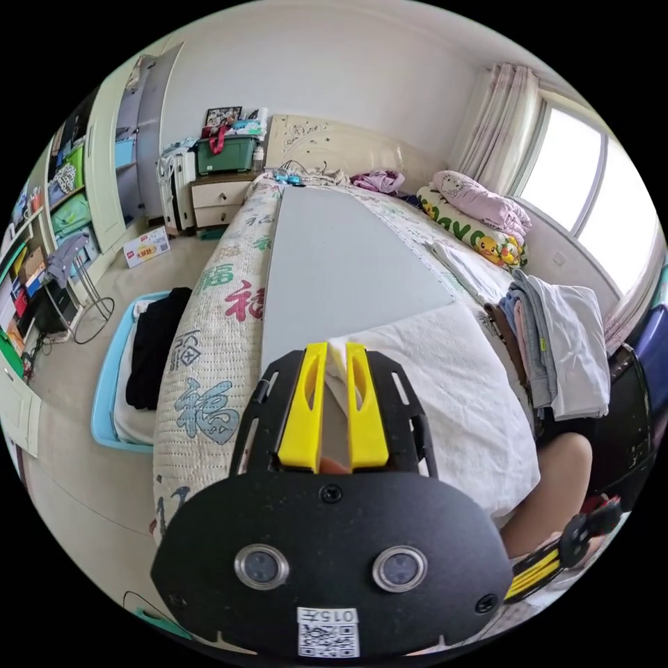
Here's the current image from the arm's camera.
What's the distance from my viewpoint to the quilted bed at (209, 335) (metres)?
around 0.280 metres
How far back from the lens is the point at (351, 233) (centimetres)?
around 63.2 centimetres
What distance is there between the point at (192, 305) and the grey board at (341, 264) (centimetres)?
around 35.6 centimetres
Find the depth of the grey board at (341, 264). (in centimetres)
around 47.1 centimetres
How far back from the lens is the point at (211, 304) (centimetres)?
around 32.3 centimetres
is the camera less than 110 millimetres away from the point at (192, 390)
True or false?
false
